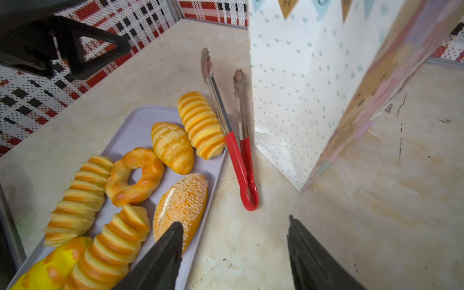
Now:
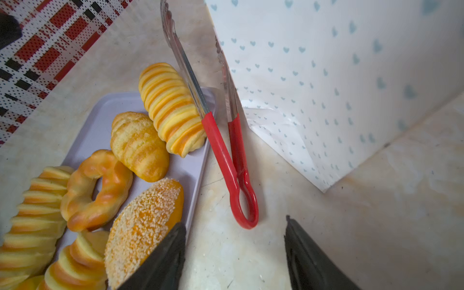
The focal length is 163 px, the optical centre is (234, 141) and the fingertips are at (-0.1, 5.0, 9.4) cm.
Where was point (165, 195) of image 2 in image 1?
[201, 184]
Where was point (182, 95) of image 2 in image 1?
[211, 117]
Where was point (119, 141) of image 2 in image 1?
[163, 142]
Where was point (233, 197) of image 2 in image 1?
[242, 189]
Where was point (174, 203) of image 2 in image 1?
[206, 190]
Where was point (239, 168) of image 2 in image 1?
[247, 171]
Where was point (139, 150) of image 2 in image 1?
[176, 151]
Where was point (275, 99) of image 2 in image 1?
[277, 130]
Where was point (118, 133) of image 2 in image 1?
[162, 137]
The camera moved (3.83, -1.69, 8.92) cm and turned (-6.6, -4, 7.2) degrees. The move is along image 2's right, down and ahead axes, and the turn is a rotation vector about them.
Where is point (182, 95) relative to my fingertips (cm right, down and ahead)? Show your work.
Match in image 1: (211, 117)
Lens distortion: small
Corrected for the turn = (211, 117) rotated by (6.6, 4, -7.2) degrees = (218, 100)
Disparity in x = 218 - 182 = 36 px
Pixels from centre = 218 - 234 = -16 px
Depth = (focal length × move right - pixels from centre × move ahead) / disparity = (163 × 3.83 - (-16) × 8.92) / 36 = (624.29 - (-142.72)) / 36 = 767.01 / 36 = 21.3 cm
Right of the camera ≈ -6.8 cm
Down from the camera ≈ -5.7 cm
Offset = (right, down, depth) - fingertips = (-6.8, -5.7, 21.3) - (-0.1, 5.0, 9.4) = (-6.7, -10.7, 11.9) cm
Between the fingers? no
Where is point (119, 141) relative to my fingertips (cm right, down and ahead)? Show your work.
Match in image 1: (163, 142)
Lens distortion: small
Corrected for the turn = (163, 142) rotated by (6.6, 4, -7.2) degrees = (175, 131)
Disparity in x = 175 - 119 = 56 px
Pixels from centre = 175 - 234 = -59 px
Depth = (focal length × move right - pixels from centre × move ahead) / disparity = (163 × 3.83 - (-59) × 8.92) / 56 = (624.29 - (-526.28)) / 56 = 1150.57 / 56 = 20.5 cm
Right of the camera = (x - centre x) × depth / focal length = (119 - 234) × 20.5 / 163 = -14.5 cm
Down from the camera = (y - centre y) × depth / focal length = (141 - 141) × 20.5 / 163 = 0.0 cm
Offset = (right, down, depth) - fingertips = (-14.5, 0.0, 20.5) - (-0.1, 5.0, 9.4) = (-14.4, -5.0, 11.1) cm
Between the fingers? no
